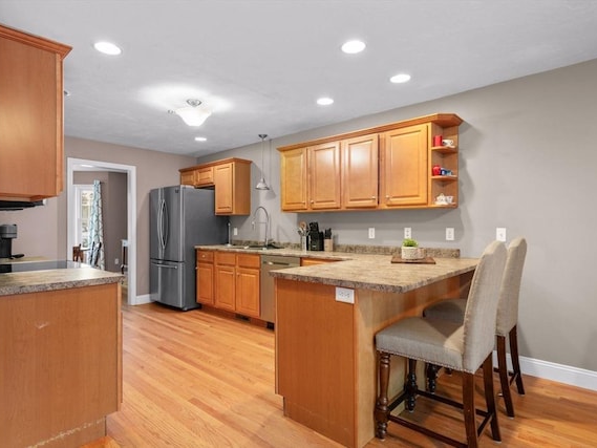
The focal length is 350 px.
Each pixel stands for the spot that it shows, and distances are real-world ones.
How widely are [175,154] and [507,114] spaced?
15.7ft

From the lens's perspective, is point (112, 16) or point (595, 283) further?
point (595, 283)

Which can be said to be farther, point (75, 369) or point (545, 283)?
point (545, 283)

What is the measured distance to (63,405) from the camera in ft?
5.97

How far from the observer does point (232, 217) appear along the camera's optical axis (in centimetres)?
553

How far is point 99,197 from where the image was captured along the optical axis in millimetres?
7217

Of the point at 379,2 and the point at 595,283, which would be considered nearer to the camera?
the point at 379,2

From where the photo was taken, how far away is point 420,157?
3.20 metres

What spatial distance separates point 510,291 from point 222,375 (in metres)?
2.20

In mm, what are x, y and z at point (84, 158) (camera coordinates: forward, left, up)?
(4784, 2975, 903)

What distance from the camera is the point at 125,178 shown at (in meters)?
7.24

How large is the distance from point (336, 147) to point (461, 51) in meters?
1.55

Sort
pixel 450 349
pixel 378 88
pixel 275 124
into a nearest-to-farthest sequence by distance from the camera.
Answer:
pixel 450 349
pixel 378 88
pixel 275 124

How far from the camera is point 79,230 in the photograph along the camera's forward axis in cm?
760

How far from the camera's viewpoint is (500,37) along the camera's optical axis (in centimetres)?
231

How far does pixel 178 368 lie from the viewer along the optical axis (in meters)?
2.92

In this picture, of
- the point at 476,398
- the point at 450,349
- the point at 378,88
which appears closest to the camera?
the point at 450,349

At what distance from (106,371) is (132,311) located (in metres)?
3.22

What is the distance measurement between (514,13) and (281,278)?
208 cm

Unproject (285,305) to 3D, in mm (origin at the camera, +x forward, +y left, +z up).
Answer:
(2163, 80, -508)

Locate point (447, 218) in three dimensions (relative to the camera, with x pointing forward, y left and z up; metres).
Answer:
(3.36, -1.42, 0.05)

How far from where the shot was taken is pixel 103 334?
196 cm

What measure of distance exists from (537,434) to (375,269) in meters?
1.30
